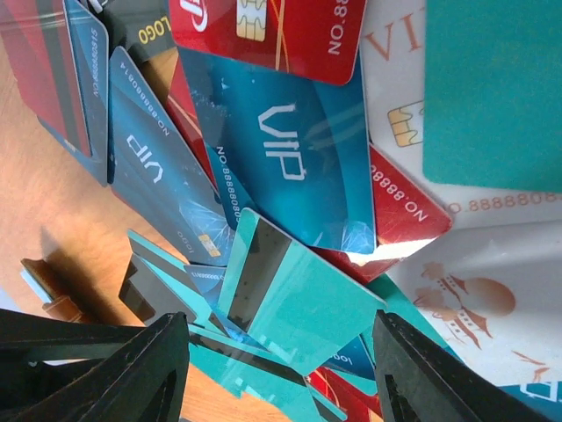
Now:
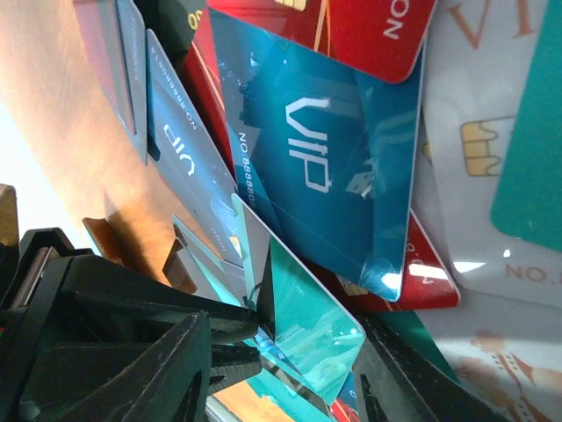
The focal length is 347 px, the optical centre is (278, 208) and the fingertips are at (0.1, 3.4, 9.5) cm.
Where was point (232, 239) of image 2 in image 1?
[201, 238]
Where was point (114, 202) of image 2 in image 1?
[55, 238]
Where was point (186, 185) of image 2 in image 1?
[150, 194]
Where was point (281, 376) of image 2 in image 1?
[257, 363]
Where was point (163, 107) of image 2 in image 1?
[128, 118]
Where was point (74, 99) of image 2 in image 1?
[0, 136]
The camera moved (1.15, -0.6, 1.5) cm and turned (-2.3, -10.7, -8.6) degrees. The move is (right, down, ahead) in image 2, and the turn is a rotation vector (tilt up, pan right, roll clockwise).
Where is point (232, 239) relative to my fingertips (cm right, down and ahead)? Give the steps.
Match in image 1: (201, 238)
Lens distortion: small
Without the rotation = (201, 238) rotated by (2.3, 10.7, 8.6) degrees = (264, 217)
Disparity in x = 264 − 232 = 32 px
Pixels from centre = 264 − 278 = -14 px
Depth = (focal length × move right − pixels from centre × move ahead) ÷ disparity = (347 × 1.15 − (-14) × 1.5) ÷ 32 = (399.05 − (-21)) ÷ 32 = 420.05 ÷ 32 = 13.1 cm
Right of the camera = (x − centre x) × depth ÷ focal length = (232 − 278) × 13.1 ÷ 347 = -1.7 cm
Down from the camera = (y − centre y) × depth ÷ focal length = (239 − 208) × 13.1 ÷ 347 = 1.2 cm
From the fingertips = (right, down, depth) − fingertips = (-1.7, 1.2, 13.1) − (0.1, 3.4, 9.5) = (-1.8, -2.2, 3.6) cm
Between the fingers? no
